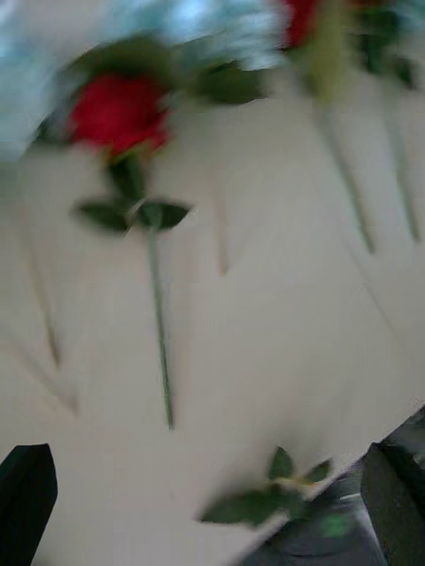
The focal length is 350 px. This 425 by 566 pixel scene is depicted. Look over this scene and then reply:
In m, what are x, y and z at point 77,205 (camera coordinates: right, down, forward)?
(-0.132, -0.077, 0.343)

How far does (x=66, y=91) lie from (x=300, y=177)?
255 millimetres

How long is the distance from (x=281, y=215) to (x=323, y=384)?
0.671 feet

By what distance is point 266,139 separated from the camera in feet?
1.287

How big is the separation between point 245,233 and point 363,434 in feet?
0.935

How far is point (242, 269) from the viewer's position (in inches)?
15.14

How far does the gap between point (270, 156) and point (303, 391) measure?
10.77 inches

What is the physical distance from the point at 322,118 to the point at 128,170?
24.0 centimetres

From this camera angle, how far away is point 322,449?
1.339 feet

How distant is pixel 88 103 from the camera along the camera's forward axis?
28.9 cm

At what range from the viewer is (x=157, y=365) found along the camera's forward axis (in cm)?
36.2

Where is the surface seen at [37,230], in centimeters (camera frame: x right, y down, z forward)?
(-16.7, -5.1, 33.4)

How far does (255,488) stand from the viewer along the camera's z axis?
1.269 ft

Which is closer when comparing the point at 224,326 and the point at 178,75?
the point at 178,75

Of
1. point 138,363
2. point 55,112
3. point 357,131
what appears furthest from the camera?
point 357,131

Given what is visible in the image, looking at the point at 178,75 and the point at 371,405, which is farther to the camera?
the point at 371,405

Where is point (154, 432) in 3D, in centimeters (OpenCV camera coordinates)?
(-5.9, 15.7, 36.1)

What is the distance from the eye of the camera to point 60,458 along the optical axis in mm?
338

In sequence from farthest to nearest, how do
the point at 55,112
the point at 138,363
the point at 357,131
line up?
the point at 357,131 > the point at 138,363 > the point at 55,112

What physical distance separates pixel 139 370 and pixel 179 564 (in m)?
0.215

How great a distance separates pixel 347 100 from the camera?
41.8cm

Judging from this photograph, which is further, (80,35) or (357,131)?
(357,131)

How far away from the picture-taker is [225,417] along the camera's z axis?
37.9cm
